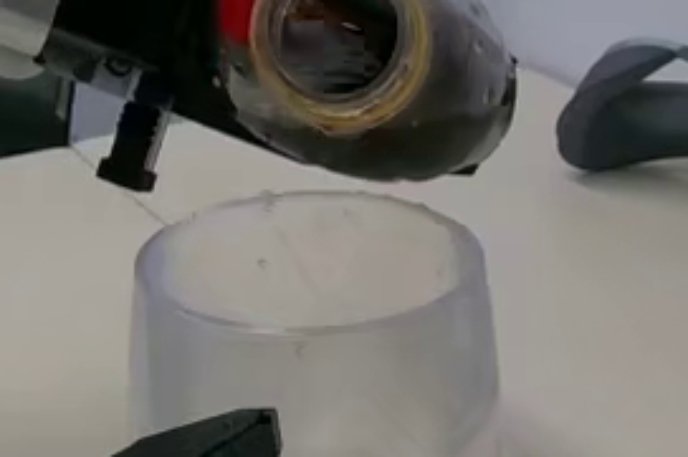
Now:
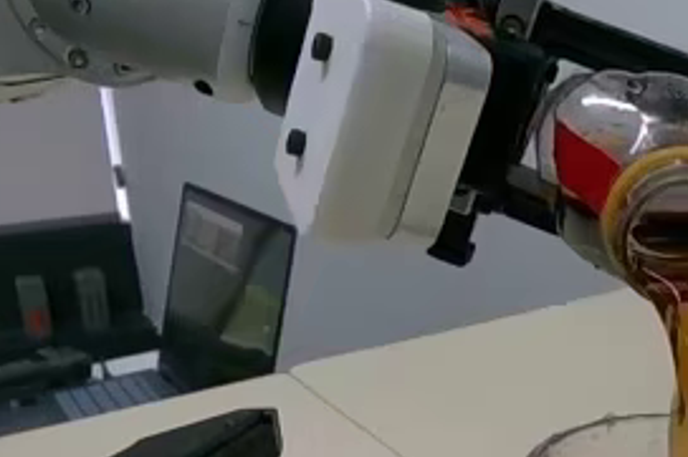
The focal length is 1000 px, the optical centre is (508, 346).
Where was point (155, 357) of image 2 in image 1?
out of view
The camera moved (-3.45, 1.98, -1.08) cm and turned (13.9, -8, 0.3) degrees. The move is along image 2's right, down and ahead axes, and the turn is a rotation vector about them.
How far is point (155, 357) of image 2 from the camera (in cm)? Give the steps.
Same point in image 1: out of view, so can't triangulate
Estimated depth: about 104.3 cm
